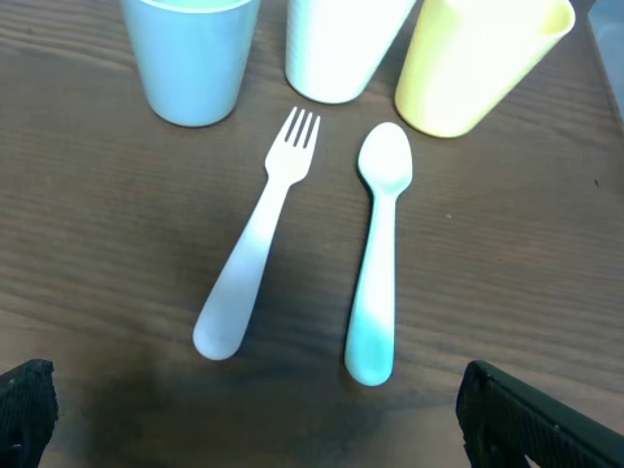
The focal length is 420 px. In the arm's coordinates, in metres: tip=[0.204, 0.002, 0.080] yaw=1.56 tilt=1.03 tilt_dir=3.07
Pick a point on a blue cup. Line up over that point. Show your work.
Blue cup: at (191, 34)
Going straight down, the gripper lands at: (222, 439)
Offset right in the picture ~ -0.026 m
Offset up in the picture ~ 0.162 m
Picture right, in the arm's axes = (cos(yaw), sin(yaw)) = (cos(1.56), sin(1.56)) = (0.011, 1.000)
Picture up, in the arm's axes = (-sin(yaw), cos(yaw)) = (-1.000, 0.011)
Move = offset right * picture right + offset up * picture up = -0.026 * (0.011, 1.000) + 0.162 * (-1.000, 0.011) = (-0.162, -0.024) m
Target = tip + move = (0.204, 0.002) + (-0.162, -0.024) = (0.042, -0.022) m
Length of the move = sqrt((-0.162)**2 + (-0.024)**2) = 0.164 m
Lined up already (within 0.02 m)? 0.164 >= 0.02, so no
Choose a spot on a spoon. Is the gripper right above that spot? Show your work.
Spoon: at (385, 160)
Going straight down, the gripper lands at: (222, 439)
Offset right in the picture ~ 0.089 m
Offset up in the picture ~ 0.152 m
Picture right, in the arm's axes = (cos(yaw), sin(yaw)) = (cos(1.56), sin(1.56)) = (0.011, 1.000)
Picture up, in the arm's axes = (-sin(yaw), cos(yaw)) = (-1.000, 0.011)
Move = offset right * picture right + offset up * picture up = 0.089 * (0.011, 1.000) + 0.152 * (-1.000, 0.011) = (-0.151, 0.091) m
Target = tip + move = (0.204, 0.002) + (-0.151, 0.091) = (0.053, 0.093) m
Length of the move = sqrt((-0.151)**2 + 0.091**2) = 0.176 m
Lined up (within 0.02 m)? 0.176 >= 0.02, so no
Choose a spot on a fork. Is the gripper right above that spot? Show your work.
Fork: at (220, 326)
Going straight down, the gripper lands at: (222, 439)
Offset right in the picture ~ -0.003 m
Offset up in the picture ~ 0.046 m
Picture right, in the arm's axes = (cos(yaw), sin(yaw)) = (cos(1.56), sin(1.56)) = (0.011, 1.000)
Picture up, in the arm's axes = (-sin(yaw), cos(yaw)) = (-1.000, 0.011)
Move = offset right * picture right + offset up * picture up = -0.003 * (0.011, 1.000) + 0.046 * (-1.000, 0.011) = (-0.046, -0.002) m
Target = tip + move = (0.204, 0.002) + (-0.046, -0.002) = (0.158, 0.000) m
Length of the move = sqrt((-0.046)**2 + (-0.002)**2) = 0.046 m
Lined up (within 0.02 m)? 0.046 >= 0.02, so no
